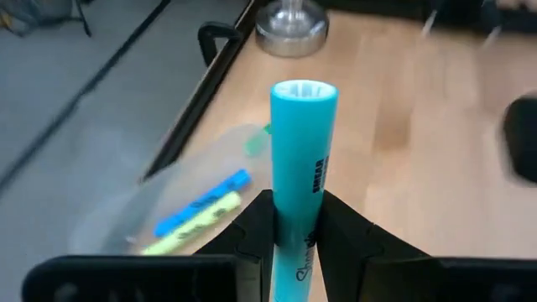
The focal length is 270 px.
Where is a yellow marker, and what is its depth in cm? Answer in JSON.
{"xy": [228, 202], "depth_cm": 30.5}
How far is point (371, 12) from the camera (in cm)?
52.6
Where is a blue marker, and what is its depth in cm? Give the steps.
Pixel: (239, 179)
Edge pixels: (155, 234), (247, 174)
Size in the image = √((247 - 155)² + (234 - 174)²) = 110 px
Real size ≈ 11.9 cm
Depth = focal length × real size / size in the image = 270 × 11.9 / 110 = 29.2 cm
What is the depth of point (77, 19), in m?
2.124
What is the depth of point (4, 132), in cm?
154.5
